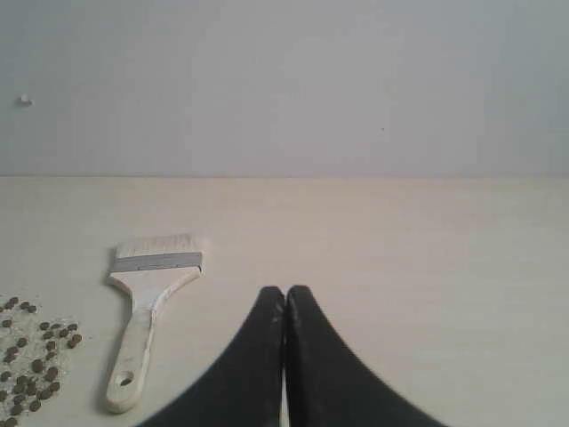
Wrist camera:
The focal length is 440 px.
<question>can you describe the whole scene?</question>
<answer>a light, mostly empty table stretches back to a plain pale wall. on the left there's a flat paint brush with a hole in its handle, and beside it a bunch of small brownish bits is spread out near the edge of the view. the dark jaws of a gripper poke up from the bottom middle.</answer>
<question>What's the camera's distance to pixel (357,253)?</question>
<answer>50.2 centimeters</answer>
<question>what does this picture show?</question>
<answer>a paint brush with a pale handle lies on a light tabletop next to a scatter of small dark bits, with a black gripper reaching in from the bottom.</answer>
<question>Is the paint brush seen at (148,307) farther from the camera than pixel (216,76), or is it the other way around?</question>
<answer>pixel (216,76)</answer>
